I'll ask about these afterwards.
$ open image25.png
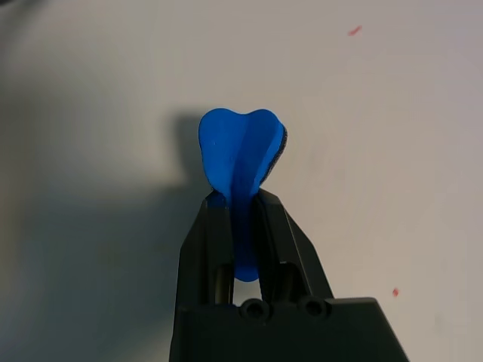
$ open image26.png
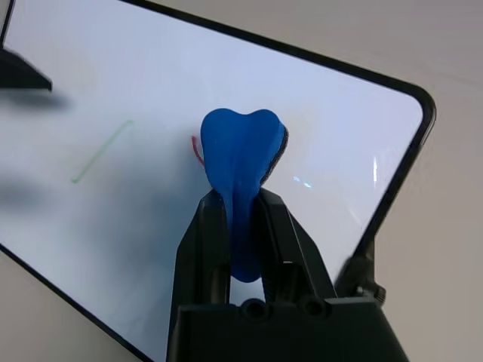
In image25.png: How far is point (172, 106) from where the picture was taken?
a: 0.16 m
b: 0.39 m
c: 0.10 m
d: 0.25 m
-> a
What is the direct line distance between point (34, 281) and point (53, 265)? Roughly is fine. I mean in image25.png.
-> 0.01 m.
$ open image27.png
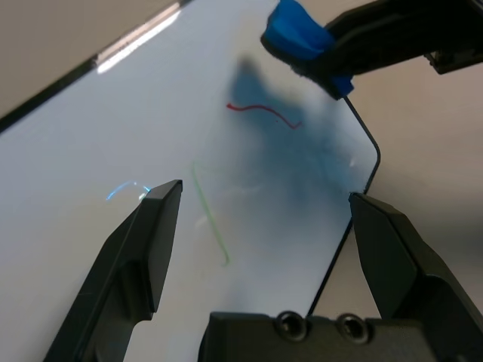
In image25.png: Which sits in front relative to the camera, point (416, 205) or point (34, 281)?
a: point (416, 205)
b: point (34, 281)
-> b
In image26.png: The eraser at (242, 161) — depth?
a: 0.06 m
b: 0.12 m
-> b
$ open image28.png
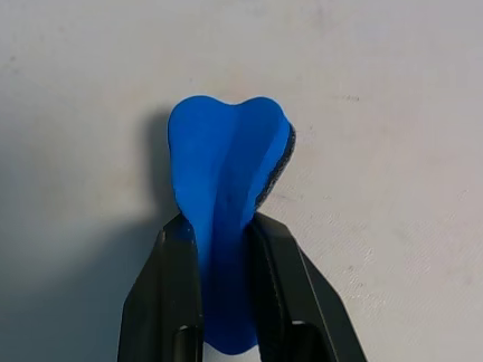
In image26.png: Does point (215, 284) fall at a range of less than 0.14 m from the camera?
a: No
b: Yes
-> b
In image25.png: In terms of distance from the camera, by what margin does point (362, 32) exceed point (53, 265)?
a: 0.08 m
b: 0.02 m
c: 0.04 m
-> c
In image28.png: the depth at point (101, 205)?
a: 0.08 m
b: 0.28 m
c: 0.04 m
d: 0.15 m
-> d
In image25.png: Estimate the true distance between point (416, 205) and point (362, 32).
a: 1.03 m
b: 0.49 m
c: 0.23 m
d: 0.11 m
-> d
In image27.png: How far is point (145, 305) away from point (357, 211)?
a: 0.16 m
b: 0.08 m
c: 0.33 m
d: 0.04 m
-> b
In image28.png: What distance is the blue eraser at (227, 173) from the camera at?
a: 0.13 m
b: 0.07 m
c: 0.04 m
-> a
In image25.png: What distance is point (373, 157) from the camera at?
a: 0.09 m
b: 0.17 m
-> b
